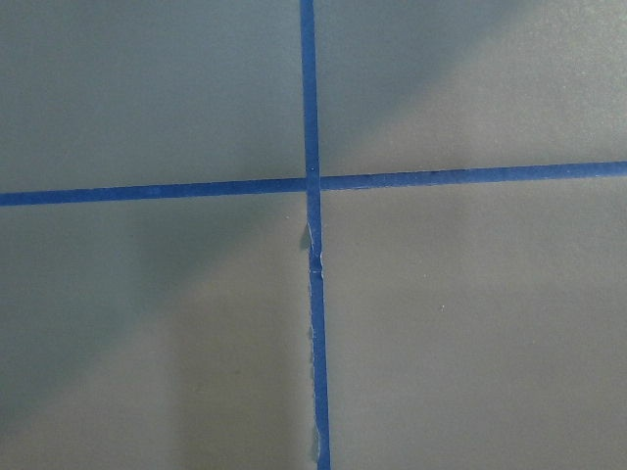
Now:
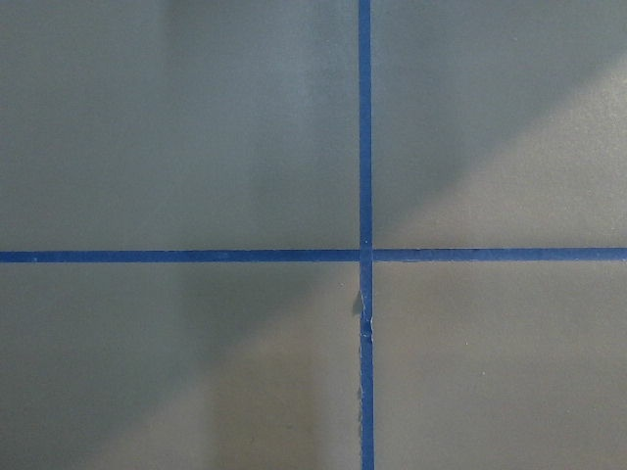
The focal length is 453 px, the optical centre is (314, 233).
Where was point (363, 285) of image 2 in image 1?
[311, 217]
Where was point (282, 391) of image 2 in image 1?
[228, 335]
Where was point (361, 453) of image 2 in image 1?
[314, 396]
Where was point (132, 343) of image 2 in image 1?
[62, 291]
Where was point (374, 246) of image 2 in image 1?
[321, 173]
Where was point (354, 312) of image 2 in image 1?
[301, 247]
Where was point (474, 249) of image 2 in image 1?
[432, 171]
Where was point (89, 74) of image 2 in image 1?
out of view
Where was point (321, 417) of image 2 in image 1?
[271, 360]
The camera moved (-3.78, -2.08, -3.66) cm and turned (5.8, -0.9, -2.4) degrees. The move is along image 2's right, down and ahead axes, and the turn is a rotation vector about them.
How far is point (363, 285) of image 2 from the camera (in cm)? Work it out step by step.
In image 1: (311, 217)
Lens distortion: small
Corrected for the turn = (311, 217) rotated by (-5.8, 0.9, 2.4) degrees = (318, 263)
Disparity in x = 318 - 363 = -45 px
Pixels from centre = 318 - 314 = 4 px
Depth = (focal length * move right - pixels from centre * move ahead) / disparity = (453 * (-3.78) - 4 * (-3.66)) / (-45) = (-1712.34 - (-14.64)) / (-45) = -1697.7 / (-45) = 37.7 cm
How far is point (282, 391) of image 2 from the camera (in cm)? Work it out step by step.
In image 1: (228, 335)
Lens distortion: small
Corrected for the turn = (228, 335) rotated by (-5.8, 0.9, 2.4) degrees = (228, 380)
Disparity in x = 228 - 282 = -54 px
Pixels from centre = 228 - 314 = -86 px
Depth = (focal length * move right - pixels from centre * move ahead) / disparity = (453 * (-3.78) - (-86) * (-3.66)) / (-54) = (-1712.34 - 314.76) / (-54) = -2027.1 / (-54) = 37.5 cm
